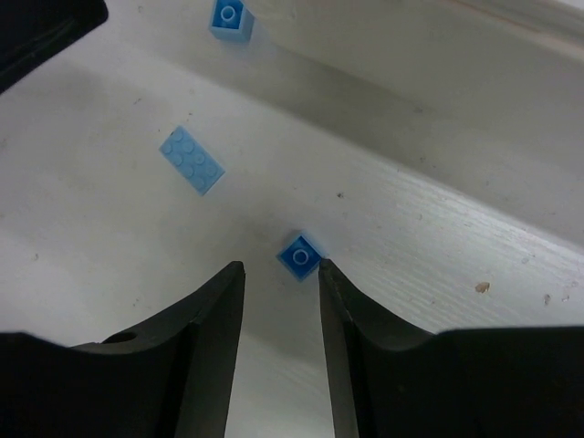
### Annotating this image, I draw a line starting at the tiny light blue brick located at [185, 154] and ending at the gripper. Does it head right or left? Answer in JSON.
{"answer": "right"}

### With a gradient filter shading the lower part of the frame, which of the light blue lego located at [232, 20] or the tiny light blue brick located at [185, 154] receives heavier shading? Answer in JSON.
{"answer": "the tiny light blue brick"}

### With pixel rows counted downward from the top edge, which has the larger row number, the light blue lego located at [232, 20] or the tiny light blue brick located at [185, 154]? Answer in JSON.
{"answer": "the tiny light blue brick"}

